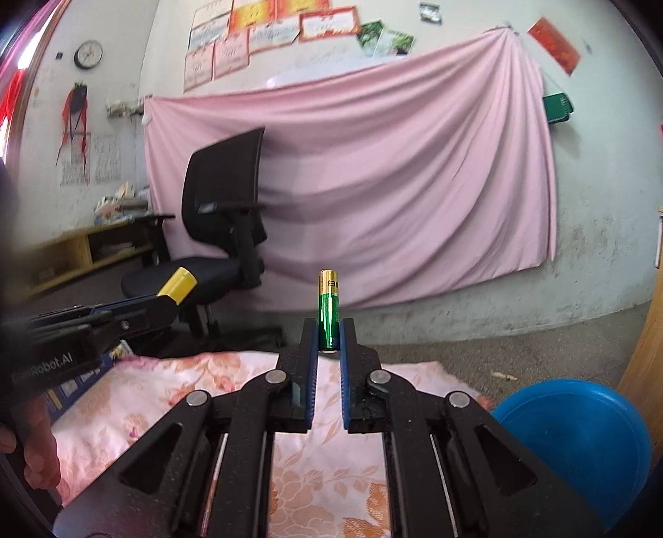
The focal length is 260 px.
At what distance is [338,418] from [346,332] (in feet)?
0.558

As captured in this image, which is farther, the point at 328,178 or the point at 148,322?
the point at 328,178

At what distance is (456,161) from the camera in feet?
2.787

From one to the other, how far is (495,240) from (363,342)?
0.751 meters

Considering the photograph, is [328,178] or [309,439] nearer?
[309,439]

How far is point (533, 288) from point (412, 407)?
1.307m

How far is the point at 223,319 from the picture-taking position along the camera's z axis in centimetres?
124.9

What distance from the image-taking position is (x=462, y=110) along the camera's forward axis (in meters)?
0.766

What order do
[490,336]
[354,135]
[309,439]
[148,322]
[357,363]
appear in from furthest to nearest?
[490,336]
[354,135]
[309,439]
[148,322]
[357,363]

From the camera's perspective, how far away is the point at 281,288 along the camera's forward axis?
1.082 meters

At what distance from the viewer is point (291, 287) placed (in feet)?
3.531

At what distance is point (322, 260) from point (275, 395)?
3.106ft

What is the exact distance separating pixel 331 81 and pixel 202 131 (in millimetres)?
623

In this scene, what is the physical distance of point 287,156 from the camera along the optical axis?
959 mm

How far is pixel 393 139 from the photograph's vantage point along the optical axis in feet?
2.832

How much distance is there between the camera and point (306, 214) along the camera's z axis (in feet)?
3.249

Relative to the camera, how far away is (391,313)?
111.5 centimetres

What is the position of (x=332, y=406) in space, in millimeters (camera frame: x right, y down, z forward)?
(2, 145, 243)

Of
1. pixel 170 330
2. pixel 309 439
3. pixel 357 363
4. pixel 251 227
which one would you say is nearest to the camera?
pixel 357 363

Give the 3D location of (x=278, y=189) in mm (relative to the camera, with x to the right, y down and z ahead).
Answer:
(-212, -317, 973)

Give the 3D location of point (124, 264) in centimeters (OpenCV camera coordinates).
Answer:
(-99.3, -1.5, 92.9)

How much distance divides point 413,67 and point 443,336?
1.202 meters

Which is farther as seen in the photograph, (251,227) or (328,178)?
(328,178)
